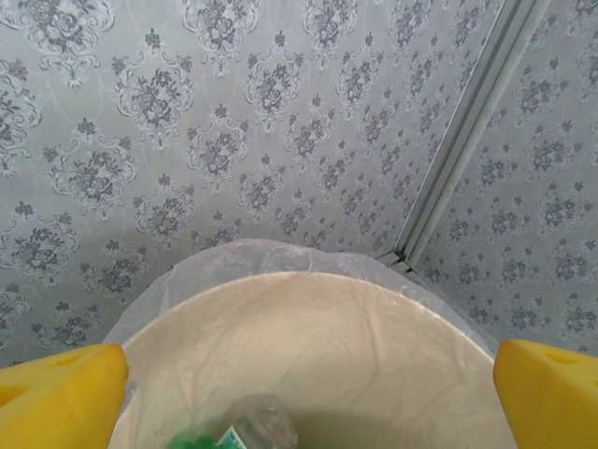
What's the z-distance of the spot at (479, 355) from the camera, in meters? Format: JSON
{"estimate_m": 0.235}
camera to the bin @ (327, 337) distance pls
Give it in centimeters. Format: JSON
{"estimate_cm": 30.5}
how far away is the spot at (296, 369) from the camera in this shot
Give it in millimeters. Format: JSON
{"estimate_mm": 330}
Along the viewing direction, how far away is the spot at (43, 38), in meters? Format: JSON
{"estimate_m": 0.242}
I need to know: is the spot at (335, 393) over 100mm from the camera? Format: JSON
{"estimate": true}
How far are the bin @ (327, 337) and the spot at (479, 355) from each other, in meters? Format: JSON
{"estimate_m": 0.117}
